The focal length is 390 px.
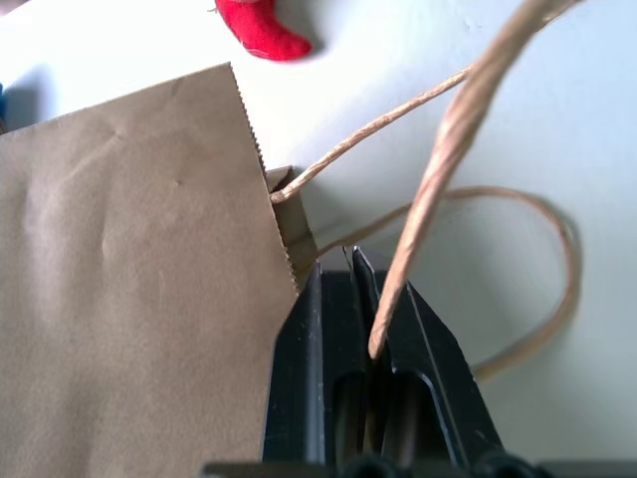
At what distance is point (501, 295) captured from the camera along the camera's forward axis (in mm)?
136

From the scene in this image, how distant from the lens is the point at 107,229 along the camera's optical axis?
4.73 inches

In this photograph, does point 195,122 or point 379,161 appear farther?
point 379,161

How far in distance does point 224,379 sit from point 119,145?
8.9 cm

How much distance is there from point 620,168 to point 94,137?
0.613 feet

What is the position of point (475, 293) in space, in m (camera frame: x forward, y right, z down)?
(0.139, 0.056, 0.019)

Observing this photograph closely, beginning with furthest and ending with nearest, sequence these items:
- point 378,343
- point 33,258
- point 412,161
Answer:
point 412,161 > point 33,258 > point 378,343

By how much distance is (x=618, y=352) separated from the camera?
0.117 meters

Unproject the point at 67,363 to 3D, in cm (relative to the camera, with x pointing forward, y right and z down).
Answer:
(10.0, -6.5, 3.2)

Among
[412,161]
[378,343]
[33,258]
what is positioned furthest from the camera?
[412,161]

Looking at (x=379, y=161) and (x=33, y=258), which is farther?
(x=379, y=161)

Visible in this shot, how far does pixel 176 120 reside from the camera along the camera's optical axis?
0.131m

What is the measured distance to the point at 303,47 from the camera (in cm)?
21.5

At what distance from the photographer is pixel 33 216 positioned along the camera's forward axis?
128 mm

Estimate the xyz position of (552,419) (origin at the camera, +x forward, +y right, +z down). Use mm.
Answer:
(116, 71, 54)

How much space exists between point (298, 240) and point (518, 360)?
0.096m

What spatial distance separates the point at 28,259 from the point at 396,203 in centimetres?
13.3

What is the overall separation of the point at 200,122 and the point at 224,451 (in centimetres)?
9.8

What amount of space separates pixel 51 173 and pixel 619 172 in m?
0.199

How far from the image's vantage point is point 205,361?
0.316 feet

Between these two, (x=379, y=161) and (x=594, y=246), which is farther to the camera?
(x=379, y=161)

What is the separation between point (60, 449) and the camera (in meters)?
0.090

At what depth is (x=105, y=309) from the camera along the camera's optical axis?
107mm
